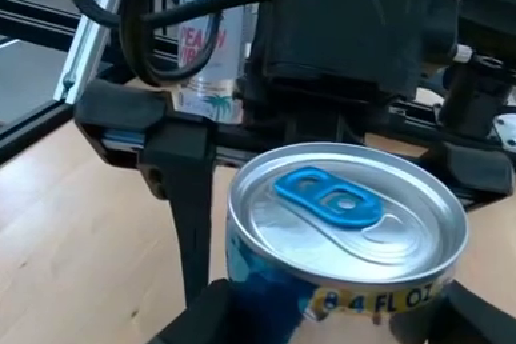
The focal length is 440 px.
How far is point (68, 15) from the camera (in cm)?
47.9
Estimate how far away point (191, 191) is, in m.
0.17
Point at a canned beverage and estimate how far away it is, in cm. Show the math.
Pixel: (348, 231)
Endpoints: (235, 308), (436, 308)
Span in pixels = 436 - 235 = 201 px
Real span ≈ 4.1 cm
Depth = focal length × real span / span in pixels = 440 × 4.1 / 201 = 9.0 cm
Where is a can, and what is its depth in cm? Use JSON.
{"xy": [206, 99], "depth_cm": 36.9}
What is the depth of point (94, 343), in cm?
20.4
